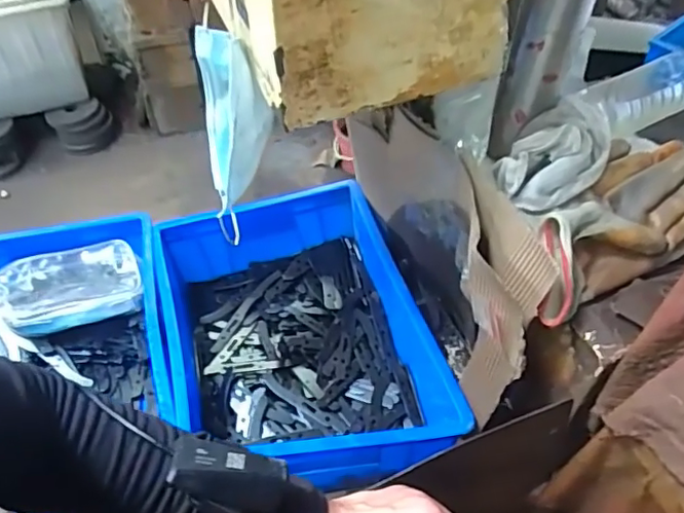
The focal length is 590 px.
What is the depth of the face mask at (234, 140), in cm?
56.7
